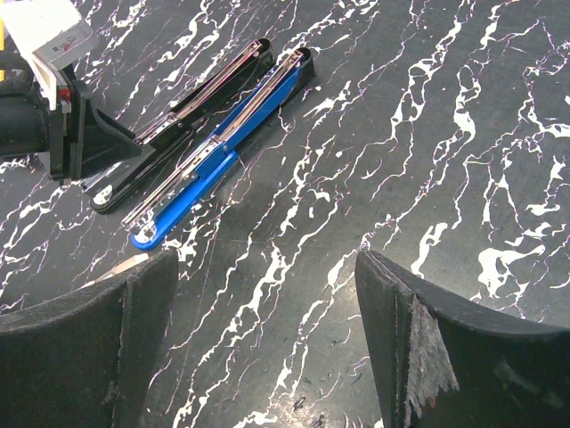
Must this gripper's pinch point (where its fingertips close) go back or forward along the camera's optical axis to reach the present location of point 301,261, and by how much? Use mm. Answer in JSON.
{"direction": "forward", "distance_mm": 184}

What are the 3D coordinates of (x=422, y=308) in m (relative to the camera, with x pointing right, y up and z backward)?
(0.033, -0.022, -0.085)

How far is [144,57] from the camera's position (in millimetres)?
506

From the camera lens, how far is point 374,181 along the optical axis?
339 mm

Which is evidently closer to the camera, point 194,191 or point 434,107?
point 434,107

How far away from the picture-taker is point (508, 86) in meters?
0.33

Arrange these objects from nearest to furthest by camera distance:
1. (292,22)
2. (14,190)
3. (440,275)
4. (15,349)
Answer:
(15,349), (440,275), (292,22), (14,190)

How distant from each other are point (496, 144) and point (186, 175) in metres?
0.30

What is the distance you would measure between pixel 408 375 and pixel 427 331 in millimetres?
20

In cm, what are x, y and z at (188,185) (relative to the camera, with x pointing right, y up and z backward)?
(-10.5, 3.5, -37.9)

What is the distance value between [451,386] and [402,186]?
10.89 inches

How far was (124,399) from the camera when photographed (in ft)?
0.31

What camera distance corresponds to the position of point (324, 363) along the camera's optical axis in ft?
0.97

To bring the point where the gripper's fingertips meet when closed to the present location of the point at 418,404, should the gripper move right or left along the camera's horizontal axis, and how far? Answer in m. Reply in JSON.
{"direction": "right", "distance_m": 0.041}

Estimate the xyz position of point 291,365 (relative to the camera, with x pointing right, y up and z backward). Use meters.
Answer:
(0.005, -0.129, -0.304)

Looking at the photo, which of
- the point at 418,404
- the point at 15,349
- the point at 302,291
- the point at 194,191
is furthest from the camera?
the point at 194,191

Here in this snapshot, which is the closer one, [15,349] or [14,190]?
[15,349]

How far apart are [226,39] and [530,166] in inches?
15.30

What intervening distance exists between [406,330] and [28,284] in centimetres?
48.2

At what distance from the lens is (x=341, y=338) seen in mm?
300

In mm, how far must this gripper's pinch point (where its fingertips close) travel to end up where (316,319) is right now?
181

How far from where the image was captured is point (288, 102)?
40.2cm

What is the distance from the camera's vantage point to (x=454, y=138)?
330 millimetres

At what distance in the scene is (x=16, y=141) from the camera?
0.910ft

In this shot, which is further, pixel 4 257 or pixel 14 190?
pixel 14 190

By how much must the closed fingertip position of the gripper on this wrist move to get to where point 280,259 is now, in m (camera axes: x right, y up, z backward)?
(0.003, -0.024, -0.191)
